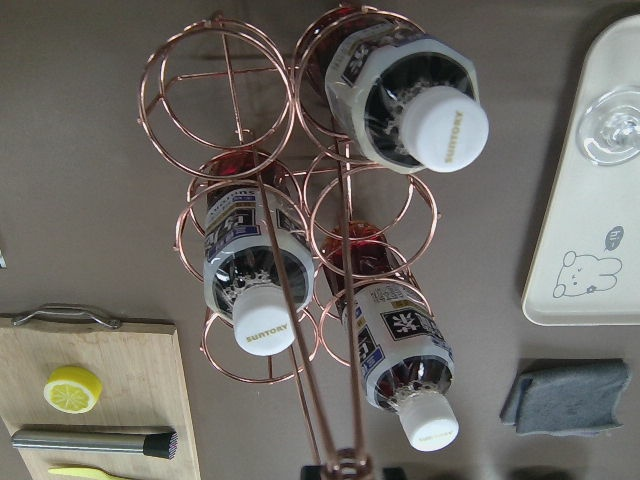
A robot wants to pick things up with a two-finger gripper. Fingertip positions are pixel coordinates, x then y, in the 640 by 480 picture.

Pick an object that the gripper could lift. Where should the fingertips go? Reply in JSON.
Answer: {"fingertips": [[42, 371], [109, 395]]}

